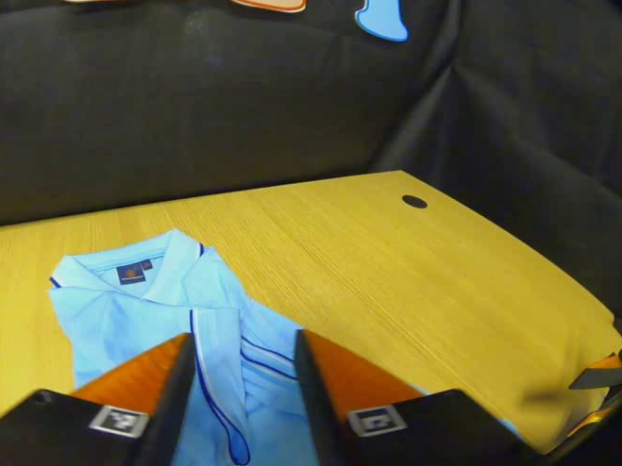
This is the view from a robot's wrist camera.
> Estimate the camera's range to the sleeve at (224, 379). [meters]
Approximately 0.183 meters.
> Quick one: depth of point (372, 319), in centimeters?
Estimated at 28.2 centimeters.
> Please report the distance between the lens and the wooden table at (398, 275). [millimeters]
Estimated at 345 millimeters.
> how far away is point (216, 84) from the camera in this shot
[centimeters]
33.7 centimeters or so.
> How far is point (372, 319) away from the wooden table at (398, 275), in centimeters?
About 8.4 centimeters, straight-line.
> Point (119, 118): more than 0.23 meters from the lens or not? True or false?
True.
